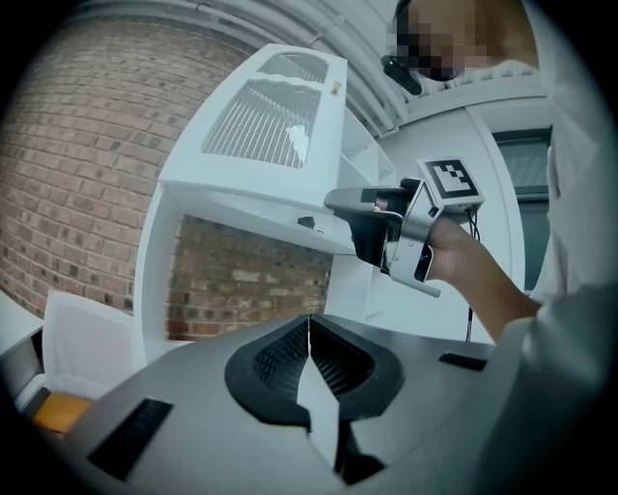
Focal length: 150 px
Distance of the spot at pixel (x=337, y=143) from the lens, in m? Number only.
0.221

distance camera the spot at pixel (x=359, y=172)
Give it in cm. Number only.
55.7

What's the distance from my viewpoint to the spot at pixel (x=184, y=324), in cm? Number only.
40.6

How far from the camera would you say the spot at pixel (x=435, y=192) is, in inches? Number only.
4.4

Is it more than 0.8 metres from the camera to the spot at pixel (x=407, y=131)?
Yes.

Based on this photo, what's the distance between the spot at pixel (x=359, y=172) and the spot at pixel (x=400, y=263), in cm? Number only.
54.2

